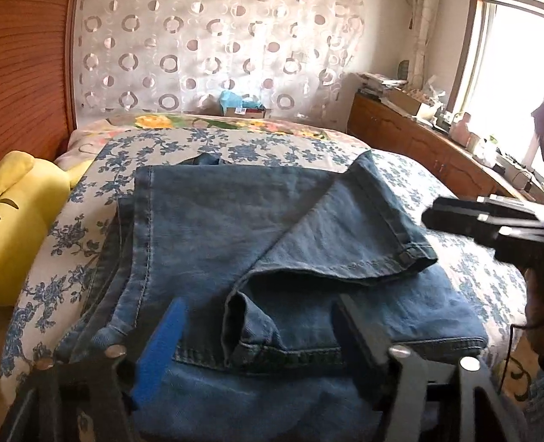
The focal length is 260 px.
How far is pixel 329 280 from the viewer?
0.575 feet

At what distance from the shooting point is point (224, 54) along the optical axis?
1.628m

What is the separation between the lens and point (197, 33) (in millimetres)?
1463

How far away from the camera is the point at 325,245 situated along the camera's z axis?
0.189 meters

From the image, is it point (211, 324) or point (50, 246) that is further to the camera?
point (50, 246)

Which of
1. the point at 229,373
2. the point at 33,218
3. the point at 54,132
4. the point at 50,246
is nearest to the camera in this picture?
the point at 229,373

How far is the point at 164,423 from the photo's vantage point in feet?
0.310

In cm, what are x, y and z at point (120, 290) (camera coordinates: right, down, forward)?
(-10.1, 4.5, 15.0)

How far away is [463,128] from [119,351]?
196.0 centimetres

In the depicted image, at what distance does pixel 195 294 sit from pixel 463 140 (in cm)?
188.6

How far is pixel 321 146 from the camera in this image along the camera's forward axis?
48.3cm

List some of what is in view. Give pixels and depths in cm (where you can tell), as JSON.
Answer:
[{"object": "wooden sideboard", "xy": [425, 153], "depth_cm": 146.5}, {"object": "blue-flowered sheet", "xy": [263, 149], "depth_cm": 41.2}, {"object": "yellow plush toy", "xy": [4, 229]}]

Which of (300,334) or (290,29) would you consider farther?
(290,29)

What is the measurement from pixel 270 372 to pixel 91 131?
41.64 inches

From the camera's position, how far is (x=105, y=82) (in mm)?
1455

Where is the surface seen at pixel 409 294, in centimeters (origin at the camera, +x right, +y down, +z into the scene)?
(10.7, 5.5, 17.8)

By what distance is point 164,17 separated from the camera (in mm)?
1308

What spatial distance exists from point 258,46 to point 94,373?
2.094 m
